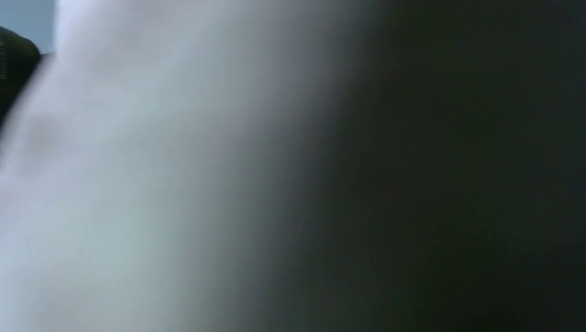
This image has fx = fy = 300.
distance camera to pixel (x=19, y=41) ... 16 centimeters.
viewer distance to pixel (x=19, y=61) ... 16 centimeters.
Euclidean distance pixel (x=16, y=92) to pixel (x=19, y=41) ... 3 centimeters.
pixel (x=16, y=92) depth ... 16 centimeters.
